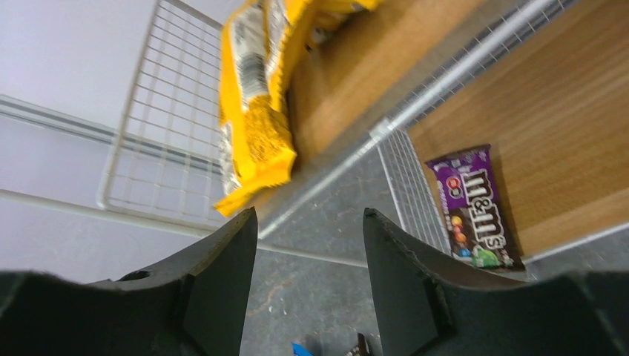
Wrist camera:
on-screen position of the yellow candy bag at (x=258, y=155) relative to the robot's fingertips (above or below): above
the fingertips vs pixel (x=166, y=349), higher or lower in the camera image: higher
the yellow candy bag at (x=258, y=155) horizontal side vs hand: left
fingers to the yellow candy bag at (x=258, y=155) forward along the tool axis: 1.8 centimetres
